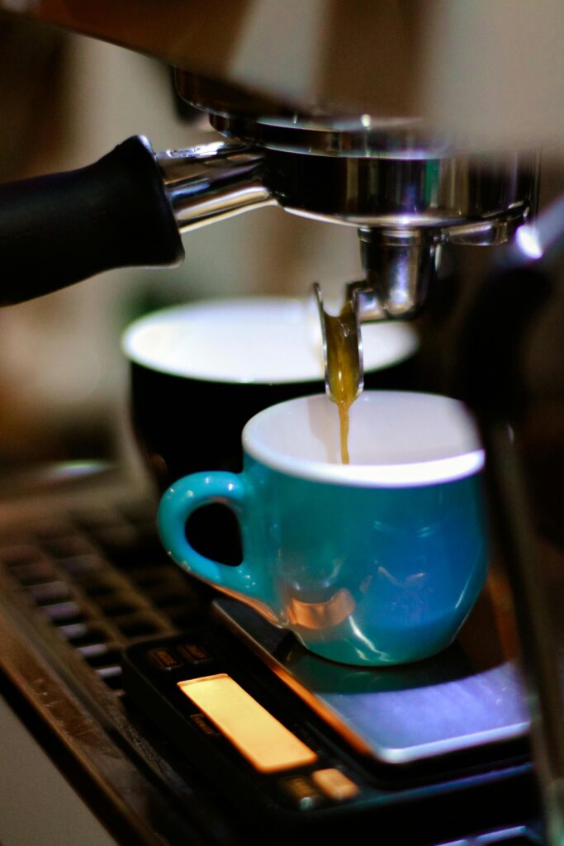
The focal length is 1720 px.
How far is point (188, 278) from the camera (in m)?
0.64
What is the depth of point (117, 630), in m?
0.50
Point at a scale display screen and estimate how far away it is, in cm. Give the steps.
Location: (246, 724)
Edges: (187, 679), (302, 766)
Apparent size = sqrt((302 - 187)**2 + (766 - 679)**2) = 144 px
True size ~ 3.5 cm
Distance from the camera = focal length * true size / apparent size = 1720 * 3.5 / 144 = 41.8 cm
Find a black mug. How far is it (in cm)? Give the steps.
Location: (234, 385)
Edges: (137, 441), (403, 324)
Apparent size = sqrt((403 - 137)**2 + (441 - 324)**2) = 291 px
True size ~ 8.9 cm
Distance from the camera = focal length * true size / apparent size = 1720 * 8.9 / 291 = 52.6 cm
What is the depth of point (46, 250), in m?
0.40
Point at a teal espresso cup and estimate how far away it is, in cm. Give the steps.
Location: (349, 525)
Edges: (159, 513), (486, 533)
Apparent size = sqrt((486 - 159)**2 + (533 - 513)**2) = 328 px
True size ~ 8.2 cm
Distance from the camera = focal length * true size / apparent size = 1720 * 8.2 / 328 = 43.0 cm
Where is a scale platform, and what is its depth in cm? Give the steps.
Location: (407, 693)
Edges: (216, 614), (526, 703)
Apparent size = sqrt((526 - 216)**2 + (703 - 614)**2) = 323 px
True size ~ 8.0 cm
Distance from the camera = focal length * true size / apparent size = 1720 * 8.0 / 323 = 42.6 cm
